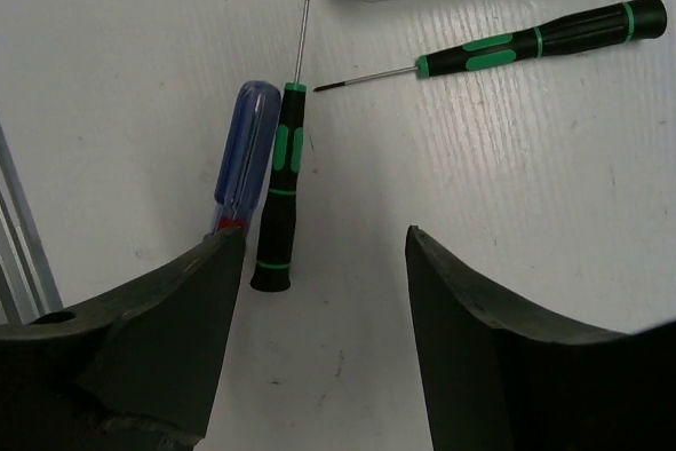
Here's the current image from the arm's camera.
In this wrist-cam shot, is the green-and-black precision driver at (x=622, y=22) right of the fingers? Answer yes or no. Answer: yes
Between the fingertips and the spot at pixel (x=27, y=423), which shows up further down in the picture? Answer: the spot at pixel (x=27, y=423)
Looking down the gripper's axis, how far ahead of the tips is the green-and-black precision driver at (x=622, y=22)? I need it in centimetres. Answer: 8.5 centimetres
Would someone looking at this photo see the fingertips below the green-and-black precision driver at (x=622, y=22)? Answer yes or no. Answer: yes
